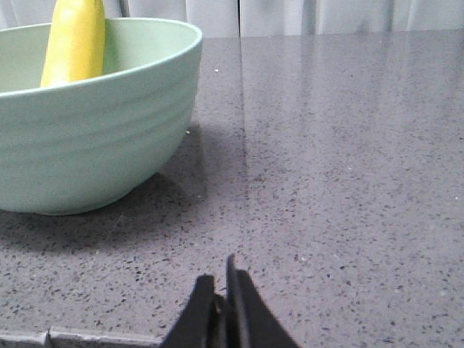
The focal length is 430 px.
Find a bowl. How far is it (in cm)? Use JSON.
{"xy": [63, 150], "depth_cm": 21.2}
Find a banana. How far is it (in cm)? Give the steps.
Location: (74, 58)
Opposite edges: (49, 36), (103, 40)
Span in the image = sqrt((103 - 49)^2 + (40 - 36)^2) = 54 px
True span: about 3.9 cm
Distance = focal length * true span / span in the image = 430 * 3.9 / 54 = 31.1 cm
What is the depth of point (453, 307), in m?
0.197
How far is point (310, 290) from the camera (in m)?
0.210
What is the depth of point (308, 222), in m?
0.259
